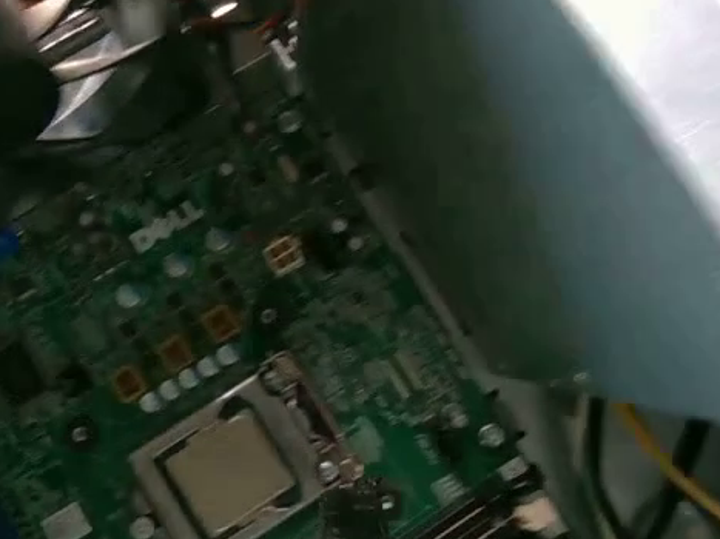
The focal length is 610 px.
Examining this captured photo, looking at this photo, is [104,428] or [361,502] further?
[104,428]

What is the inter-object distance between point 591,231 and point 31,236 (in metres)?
0.18

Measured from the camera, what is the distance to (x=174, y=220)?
0.22m

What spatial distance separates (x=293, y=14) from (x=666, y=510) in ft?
0.71

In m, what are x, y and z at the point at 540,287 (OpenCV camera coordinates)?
(0.042, 0.004, 0.147)

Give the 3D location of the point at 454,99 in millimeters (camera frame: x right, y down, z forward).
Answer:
(20, -36, 131)

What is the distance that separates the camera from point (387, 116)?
0.18m

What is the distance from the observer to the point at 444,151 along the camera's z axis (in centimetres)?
15.3

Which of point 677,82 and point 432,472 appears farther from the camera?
point 432,472

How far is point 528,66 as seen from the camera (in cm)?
9.9

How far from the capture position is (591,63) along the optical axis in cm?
8.6

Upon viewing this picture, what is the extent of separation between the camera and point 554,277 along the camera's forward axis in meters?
0.14

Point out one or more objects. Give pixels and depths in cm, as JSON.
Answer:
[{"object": "green motherboard", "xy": [99, 348], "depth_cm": 20.7}]

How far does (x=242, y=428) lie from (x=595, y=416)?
0.391 ft

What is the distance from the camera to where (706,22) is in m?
0.09

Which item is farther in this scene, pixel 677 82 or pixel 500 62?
pixel 500 62

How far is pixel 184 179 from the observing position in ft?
0.71
